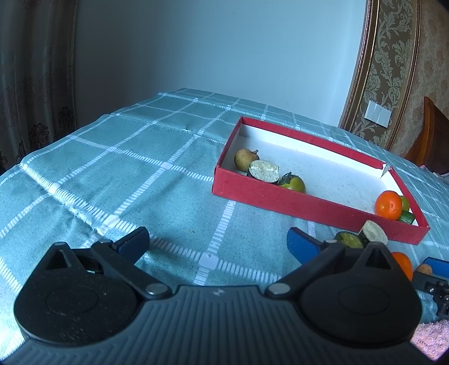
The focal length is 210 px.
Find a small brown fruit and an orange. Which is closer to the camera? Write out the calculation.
Small brown fruit: pixel (244, 157), depth: about 25.3 cm
Orange: pixel (389, 203), depth: about 20.6 cm
Depths: 20.6 < 25.3
Answer: orange
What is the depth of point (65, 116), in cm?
77.9
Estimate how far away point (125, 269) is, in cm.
7.0
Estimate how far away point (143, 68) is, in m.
0.748
